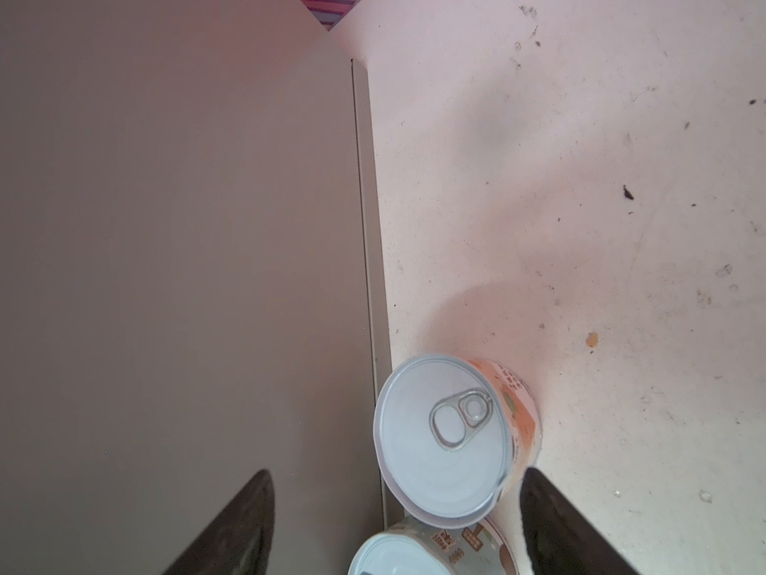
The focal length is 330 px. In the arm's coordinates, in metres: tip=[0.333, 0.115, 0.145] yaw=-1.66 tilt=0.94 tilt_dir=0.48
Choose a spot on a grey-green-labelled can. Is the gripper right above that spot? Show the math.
Grey-green-labelled can: pixel (413, 568)
Spot straight below the gripper: (484, 452)
Offset right in the picture ≈ -0.041 m
Offset up in the picture ≈ -0.052 m
Picture right, in the arm's axes = (cos(yaw), sin(yaw)) = (cos(-1.66), sin(-1.66)) = (-0.089, -0.996)
Picture up, in the arm's axes = (-sin(yaw), cos(yaw)) = (0.996, -0.089)
Move = offset right × picture right + offset up × picture up = -0.041 × (-0.089, -0.996) + (-0.052) × (0.996, -0.089) = (-0.048, 0.045) m
Target = tip + move = (0.333, 0.115) + (-0.048, 0.045) = (0.285, 0.160) m
Length of the move = √((-0.048)² + 0.045²) = 0.066 m
Lined up (within 0.02 m)? 0.066 ≥ 0.02, so no
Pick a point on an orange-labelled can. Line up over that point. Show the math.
Orange-labelled can: pixel (442, 439)
Spot straight below the gripper: (484, 452)
Offset right in the picture ≈ -0.021 m
Offset up in the picture ≈ 0.005 m
Picture right, in the arm's axes = (cos(yaw), sin(yaw)) = (cos(-1.66), sin(-1.66)) = (-0.089, -0.996)
Picture up, in the arm's axes = (-sin(yaw), cos(yaw)) = (0.996, -0.089)
Move = offset right × picture right + offset up × picture up = -0.021 × (-0.089, -0.996) + 0.005 × (0.996, -0.089) = (0.007, 0.020) m
Target = tip + move = (0.333, 0.115) + (0.007, 0.020) = (0.340, 0.135) m
Length of the move = √(0.007² + 0.020²) = 0.021 m
Already lined up (within 0.02 m)? 0.021 ≥ 0.02, so no
